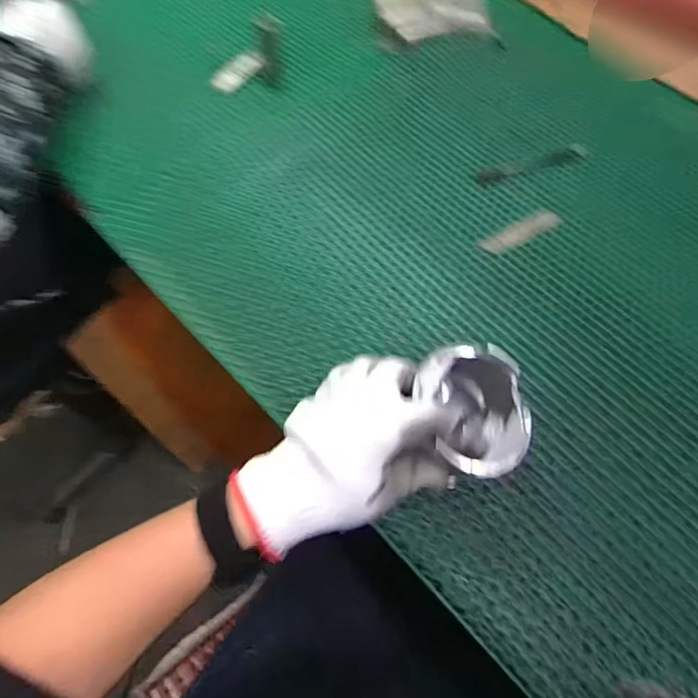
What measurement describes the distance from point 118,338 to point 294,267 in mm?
405

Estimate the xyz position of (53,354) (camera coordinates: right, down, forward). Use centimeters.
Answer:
(-45.3, 0.8, 69.6)

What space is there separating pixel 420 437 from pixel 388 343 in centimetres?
15.5

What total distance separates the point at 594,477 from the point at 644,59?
0.65m

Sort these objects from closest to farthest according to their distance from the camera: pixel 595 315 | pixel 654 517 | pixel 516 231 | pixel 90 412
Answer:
1. pixel 654 517
2. pixel 595 315
3. pixel 516 231
4. pixel 90 412

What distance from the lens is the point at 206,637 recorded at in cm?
56.8

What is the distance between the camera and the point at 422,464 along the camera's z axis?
30.7 cm

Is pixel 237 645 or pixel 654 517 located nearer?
pixel 654 517

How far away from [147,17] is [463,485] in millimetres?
778

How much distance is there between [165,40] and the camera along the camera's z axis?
0.66m

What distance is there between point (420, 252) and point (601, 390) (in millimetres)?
224

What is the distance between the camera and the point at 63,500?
95.1 cm

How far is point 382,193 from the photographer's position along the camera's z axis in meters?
0.53

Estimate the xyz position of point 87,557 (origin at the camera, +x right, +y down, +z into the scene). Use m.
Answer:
(-0.156, 0.125, 0.271)

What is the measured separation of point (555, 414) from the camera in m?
0.41

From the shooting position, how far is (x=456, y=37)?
66.1cm

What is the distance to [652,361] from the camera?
0.45 meters

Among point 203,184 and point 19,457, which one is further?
point 19,457

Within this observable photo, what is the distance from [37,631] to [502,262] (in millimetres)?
484

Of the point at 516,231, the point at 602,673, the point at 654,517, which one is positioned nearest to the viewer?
the point at 602,673

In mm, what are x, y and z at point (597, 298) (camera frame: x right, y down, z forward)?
(255, -51, 465)

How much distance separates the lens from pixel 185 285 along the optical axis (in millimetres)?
466
